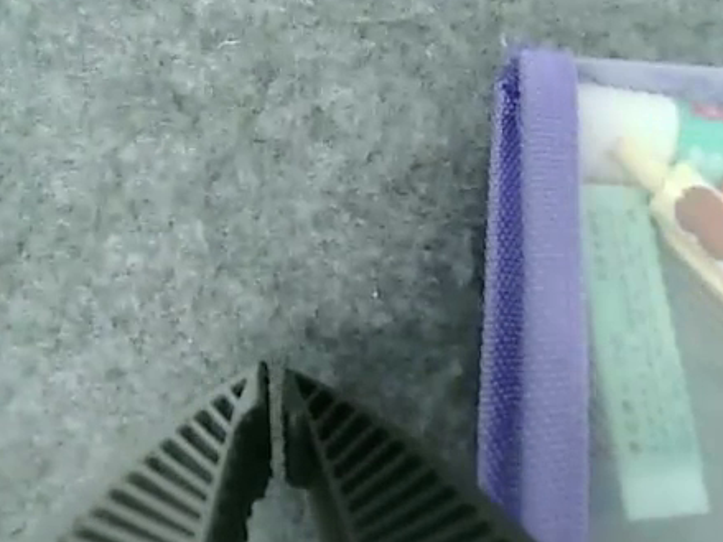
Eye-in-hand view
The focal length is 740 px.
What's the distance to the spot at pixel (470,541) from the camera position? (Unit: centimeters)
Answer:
9.1
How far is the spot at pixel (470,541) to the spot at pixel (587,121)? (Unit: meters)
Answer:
0.101
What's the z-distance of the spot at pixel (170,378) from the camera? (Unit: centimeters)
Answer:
15.3
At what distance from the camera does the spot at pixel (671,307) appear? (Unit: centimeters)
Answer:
14.5
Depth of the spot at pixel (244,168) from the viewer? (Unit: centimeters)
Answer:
16.5
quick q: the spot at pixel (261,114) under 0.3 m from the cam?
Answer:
Yes
